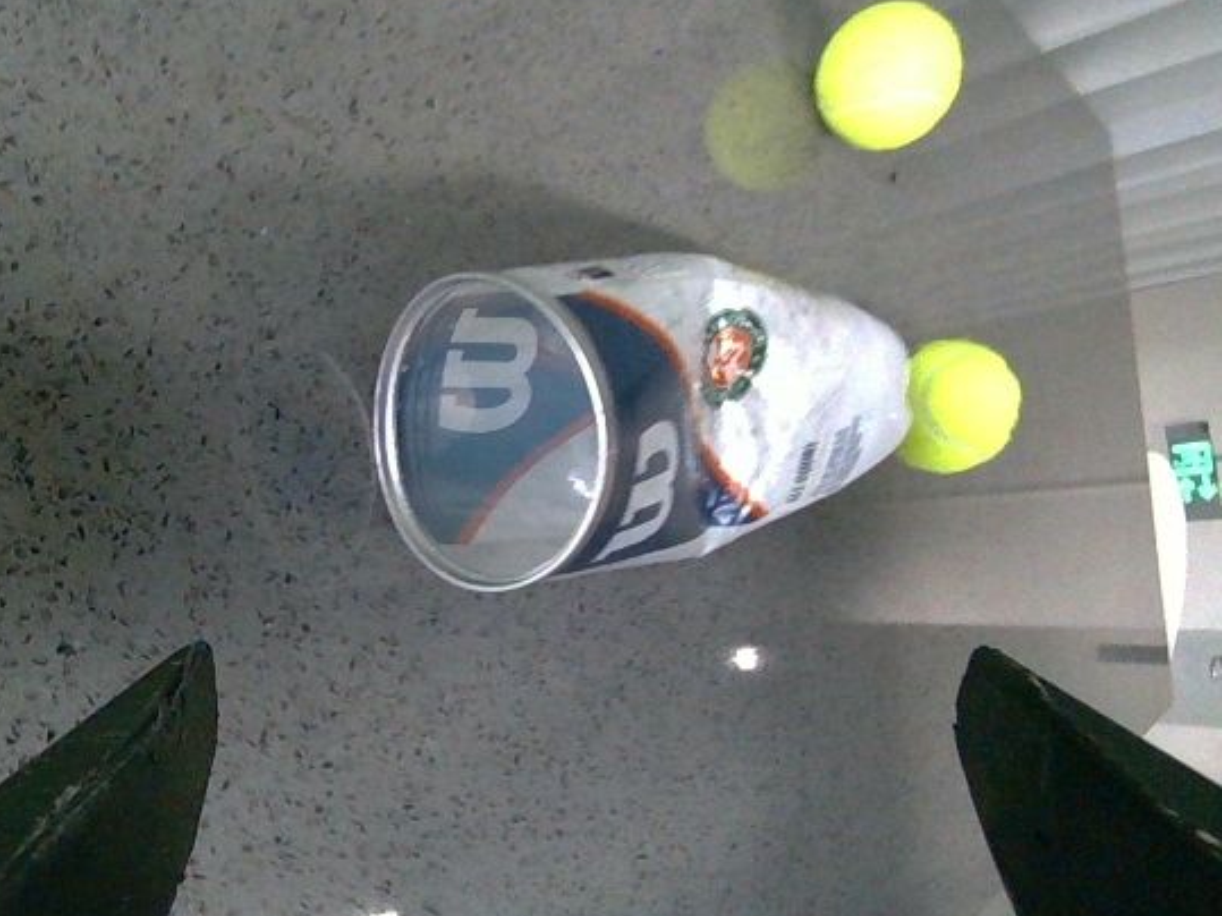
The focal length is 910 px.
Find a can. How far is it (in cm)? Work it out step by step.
Pixel: (776, 400)
Opposite edges: (626, 259), (655, 562)
Span in the image = √((655 − 626)² + (562 − 259)²) = 304 px
Actual span ≈ 7.6 cm
Depth = focal length × actual span / span in the image = 910 × 7.6 / 304 = 22.8 cm
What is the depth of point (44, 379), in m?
0.18
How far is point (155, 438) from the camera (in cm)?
19.6
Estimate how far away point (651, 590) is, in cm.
32.4
